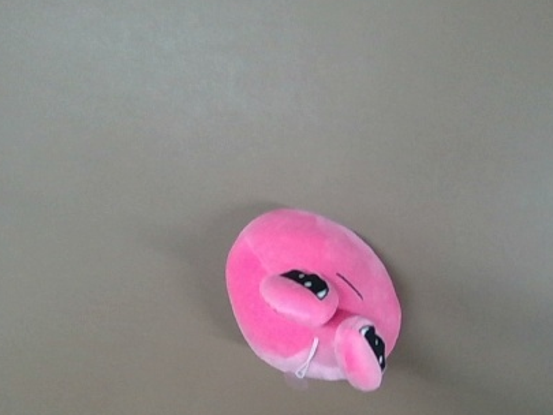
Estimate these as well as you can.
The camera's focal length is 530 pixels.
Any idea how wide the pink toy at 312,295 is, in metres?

0.18 m

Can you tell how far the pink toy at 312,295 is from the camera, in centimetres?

41 cm

